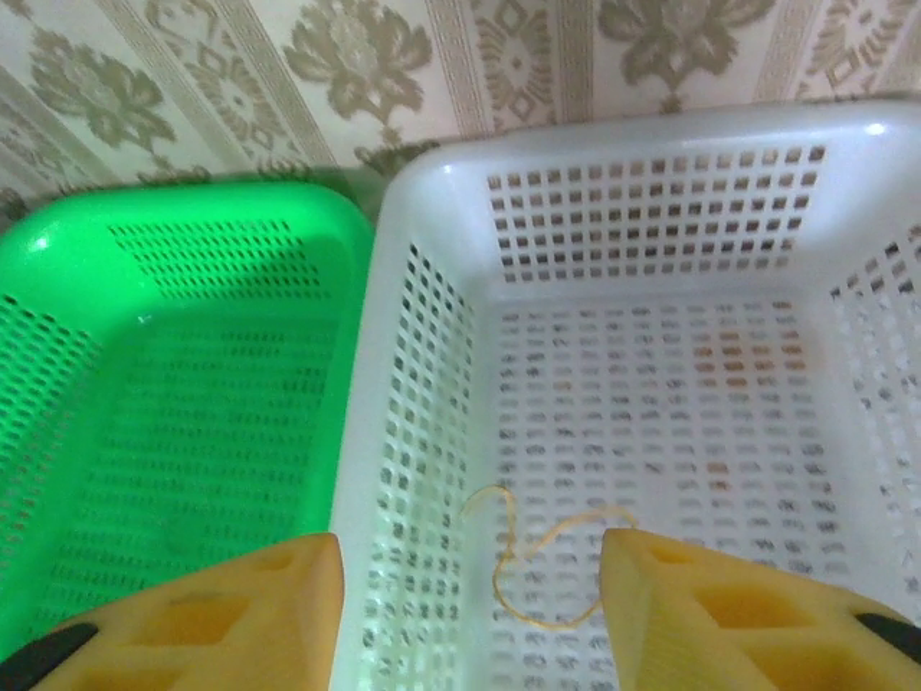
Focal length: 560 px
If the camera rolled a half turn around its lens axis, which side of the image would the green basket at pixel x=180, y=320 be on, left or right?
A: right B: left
A
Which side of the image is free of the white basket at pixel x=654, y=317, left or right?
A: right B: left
B
